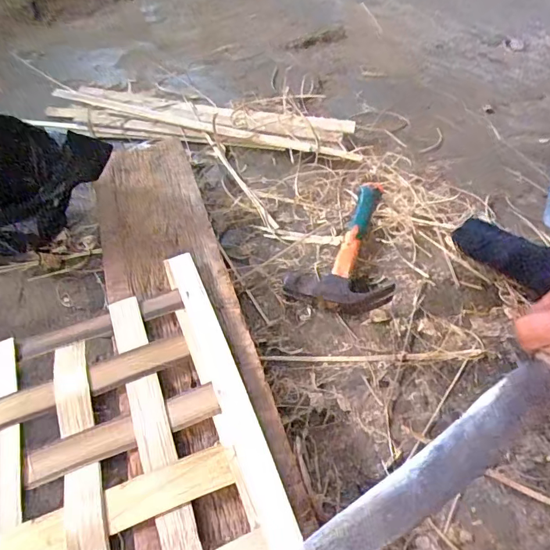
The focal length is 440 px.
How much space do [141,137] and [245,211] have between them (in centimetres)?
22.4

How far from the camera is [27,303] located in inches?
17.48

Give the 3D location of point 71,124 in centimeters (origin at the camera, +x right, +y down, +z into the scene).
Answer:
(-29.7, -22.0, 65.0)

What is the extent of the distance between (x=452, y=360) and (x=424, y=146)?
1.298 ft

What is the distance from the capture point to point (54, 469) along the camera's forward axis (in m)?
0.297

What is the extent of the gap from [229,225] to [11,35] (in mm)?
566

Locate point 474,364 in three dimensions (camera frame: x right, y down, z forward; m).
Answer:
(0.188, 0.084, 0.418)

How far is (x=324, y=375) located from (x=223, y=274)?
0.431ft

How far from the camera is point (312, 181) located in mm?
593

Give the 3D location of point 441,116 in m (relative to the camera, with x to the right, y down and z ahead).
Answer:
(0.286, -0.272, 0.764)

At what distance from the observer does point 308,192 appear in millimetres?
581

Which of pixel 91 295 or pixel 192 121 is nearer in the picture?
pixel 91 295

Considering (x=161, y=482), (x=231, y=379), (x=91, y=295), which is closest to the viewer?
(x=161, y=482)

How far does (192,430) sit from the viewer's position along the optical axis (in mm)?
319

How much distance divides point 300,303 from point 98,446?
228 millimetres

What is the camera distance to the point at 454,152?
69.0 cm

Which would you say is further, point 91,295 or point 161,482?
point 91,295

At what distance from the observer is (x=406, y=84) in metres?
0.853

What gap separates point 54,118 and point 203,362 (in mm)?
525

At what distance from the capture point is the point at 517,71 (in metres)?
0.952

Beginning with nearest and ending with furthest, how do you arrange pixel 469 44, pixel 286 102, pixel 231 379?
pixel 231 379 → pixel 286 102 → pixel 469 44

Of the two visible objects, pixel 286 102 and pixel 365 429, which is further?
pixel 286 102

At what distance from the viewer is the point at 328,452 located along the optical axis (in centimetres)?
35.9
